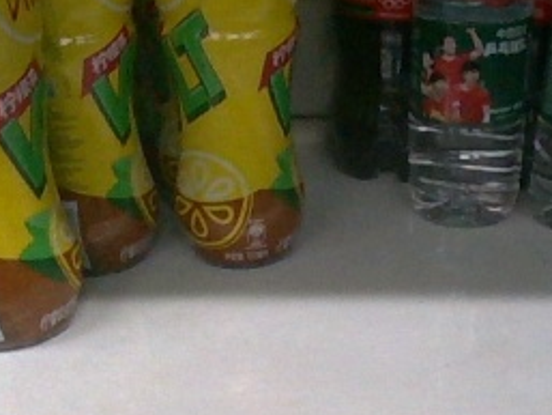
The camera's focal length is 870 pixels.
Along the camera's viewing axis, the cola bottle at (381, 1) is 506 millimetres out.
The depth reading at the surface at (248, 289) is 438 millimetres.
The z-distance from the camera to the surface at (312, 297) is 426 millimetres.
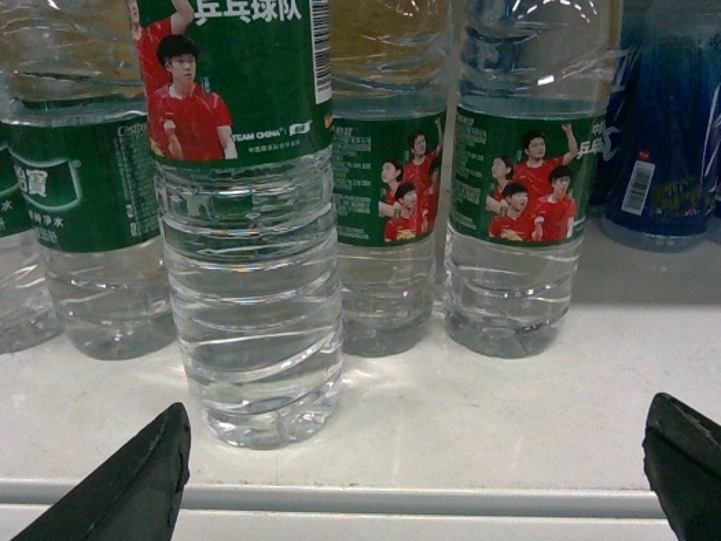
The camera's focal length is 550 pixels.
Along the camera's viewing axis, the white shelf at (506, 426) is 229 millimetres out.
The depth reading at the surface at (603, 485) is 201 millimetres.
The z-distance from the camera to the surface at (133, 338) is 267 millimetres.
